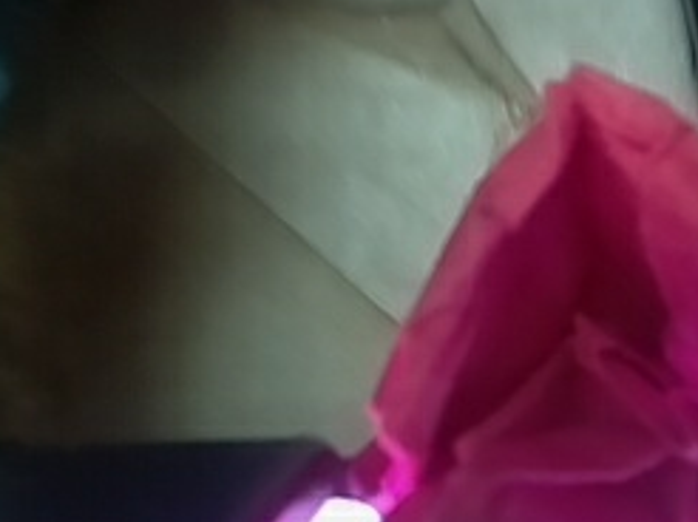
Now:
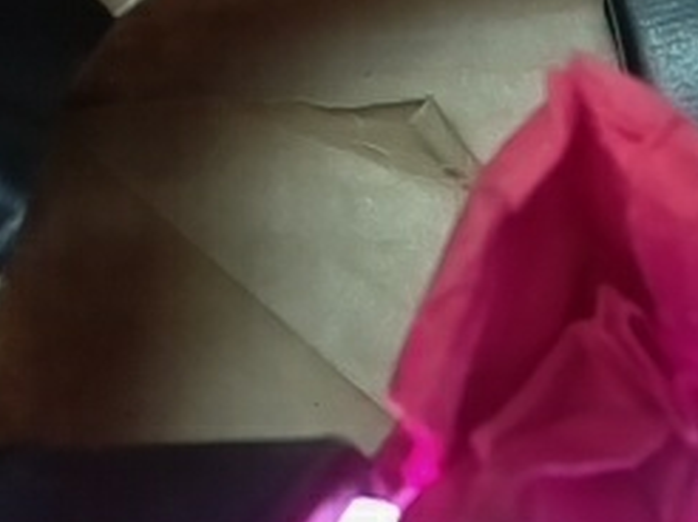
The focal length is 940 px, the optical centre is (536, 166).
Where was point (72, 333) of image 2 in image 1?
[72, 245]
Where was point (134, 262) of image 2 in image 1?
[139, 169]
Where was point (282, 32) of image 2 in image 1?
out of view
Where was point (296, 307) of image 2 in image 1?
[313, 220]
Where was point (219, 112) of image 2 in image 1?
[231, 6]
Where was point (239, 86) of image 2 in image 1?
out of view
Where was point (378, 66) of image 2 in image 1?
out of view
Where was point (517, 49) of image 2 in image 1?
out of view
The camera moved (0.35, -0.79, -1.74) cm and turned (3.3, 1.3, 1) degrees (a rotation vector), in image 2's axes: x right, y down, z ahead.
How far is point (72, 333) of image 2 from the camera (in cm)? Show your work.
Same point in image 1: (72, 245)
Lens distortion: too large to triangulate
Depth ≈ 19.4 cm
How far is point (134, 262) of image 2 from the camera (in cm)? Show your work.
Same point in image 1: (139, 169)
Lens distortion: small
With the camera's turn undone = (139, 169) rotated by (-3.3, -1.3, -1) degrees = (113, 231)
Shift in y = 231 - 262 = -31 px
Pixels from centre = 231 - 166 = 65 px
Depth = (focal length * move down - pixels from centre * move ahead) / shift = (940 * (-0.79) - 65 * (-1.74)) / (-31) = (-742.6 - (-113.1)) / (-31) = -629.5 / (-31) = 20.3 cm
